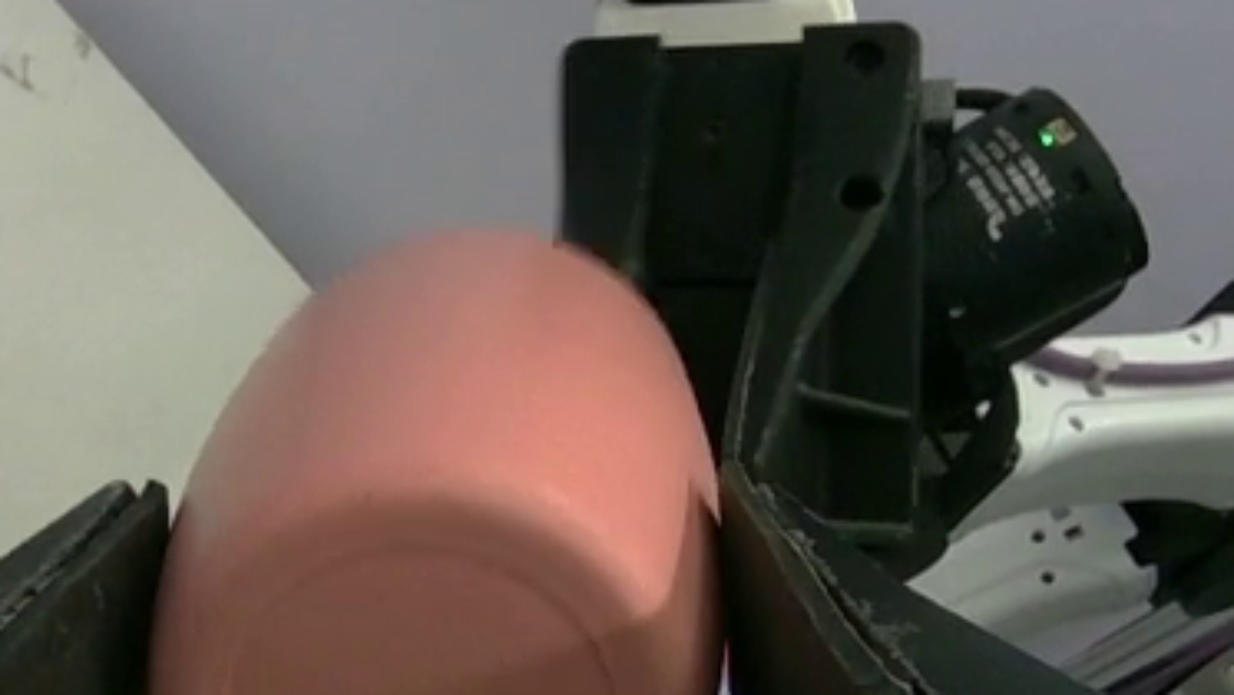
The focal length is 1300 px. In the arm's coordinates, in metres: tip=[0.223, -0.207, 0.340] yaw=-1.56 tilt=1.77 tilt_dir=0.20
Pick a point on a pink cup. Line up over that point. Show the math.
Pink cup: pixel (438, 660)
Spot straight below the gripper: (435, 570)
Error right in the picture ≈ -0.007 m
Error up in the picture ≈ -0.025 m
Picture right, in the arm's axes = (cos(yaw), sin(yaw)) = (cos(-1.56), sin(-1.56)) = (0.011, -1.000)
Picture up, in the arm's axes = (-sin(yaw), cos(yaw)) = (1.000, 0.011)
Move = error right * picture right + error up * picture up = -0.007 * (0.011, -1.000) + (-0.025) * (1.000, 0.011) = (-0.025, 0.007) m
Target = tip + move = (0.223, -0.207) + (-0.025, 0.007) = (0.198, -0.200) m
Distance to move = sqrt((-0.025)^2 + 0.007^2) = 0.026 m
Already lined up (within 0.02 m)? 0.026 >= 0.02, so no
